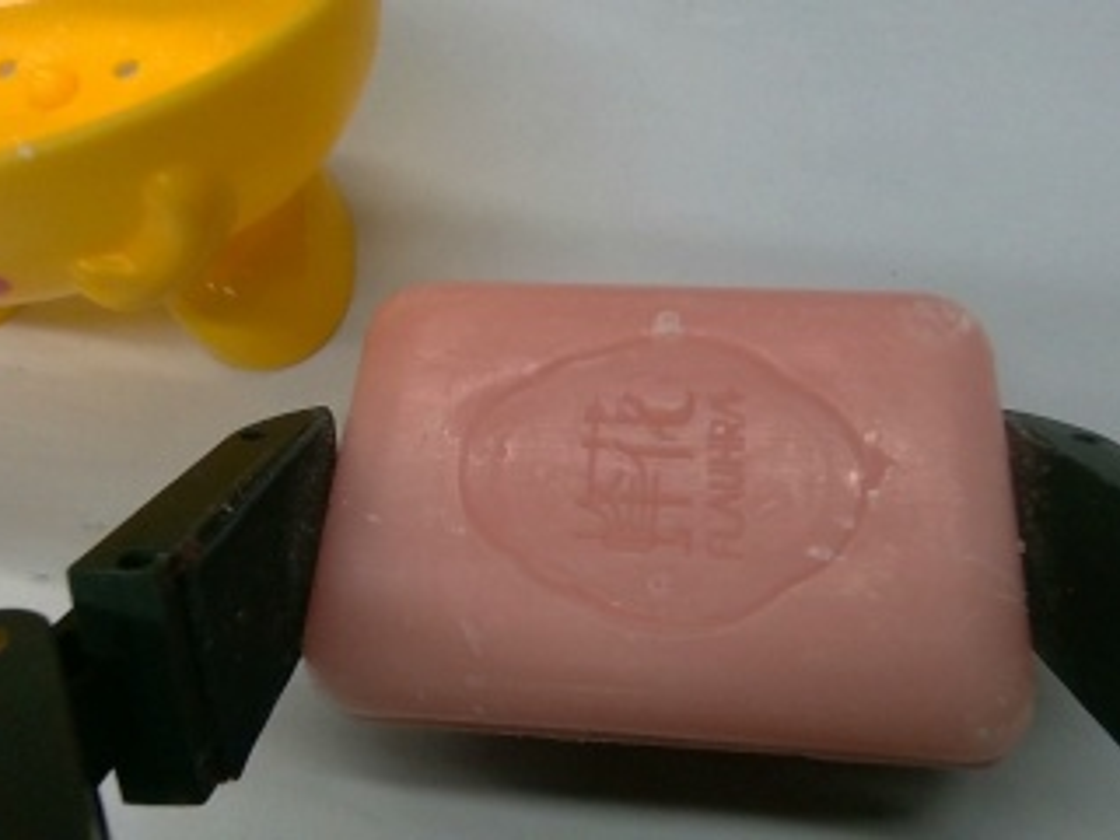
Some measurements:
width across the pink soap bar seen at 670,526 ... 0.05 m
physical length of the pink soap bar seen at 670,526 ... 0.07 m
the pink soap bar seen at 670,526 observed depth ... 0.08 m
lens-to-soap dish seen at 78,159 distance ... 0.07 m
